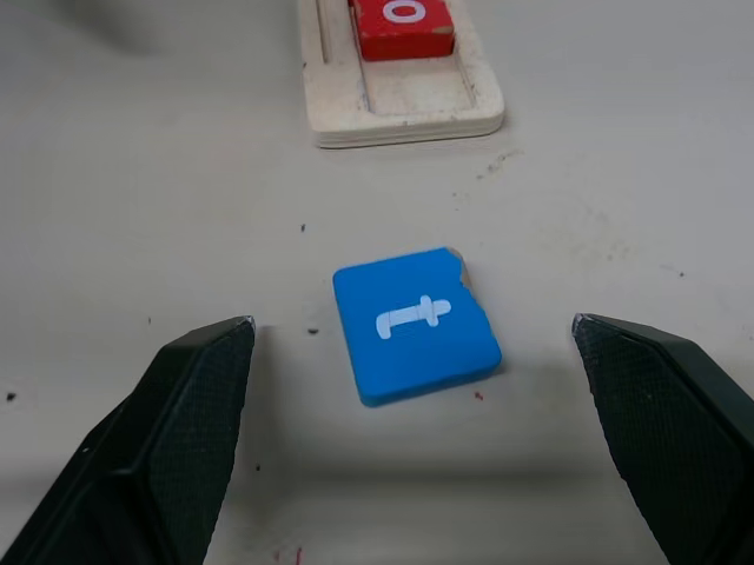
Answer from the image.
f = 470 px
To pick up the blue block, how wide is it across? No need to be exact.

1 inch wide.

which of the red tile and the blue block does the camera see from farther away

Probably the red tile.

